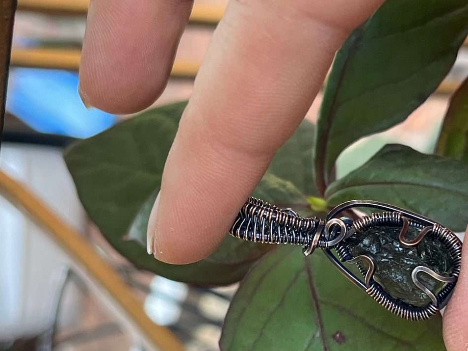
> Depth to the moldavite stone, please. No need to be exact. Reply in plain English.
Close to 5 inches.
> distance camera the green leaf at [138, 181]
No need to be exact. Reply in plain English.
Looks like 5 inches.
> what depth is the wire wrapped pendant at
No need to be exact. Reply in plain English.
It's 5 inches away.
